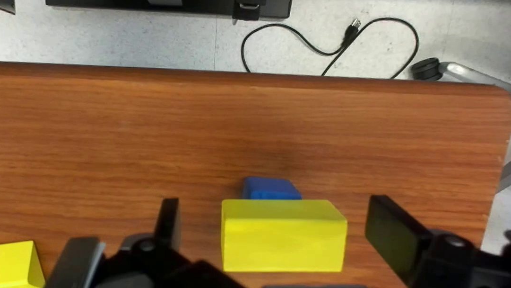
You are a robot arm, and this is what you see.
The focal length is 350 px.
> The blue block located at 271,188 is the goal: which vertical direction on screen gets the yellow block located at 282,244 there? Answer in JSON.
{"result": "up"}
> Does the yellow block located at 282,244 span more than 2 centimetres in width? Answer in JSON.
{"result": true}
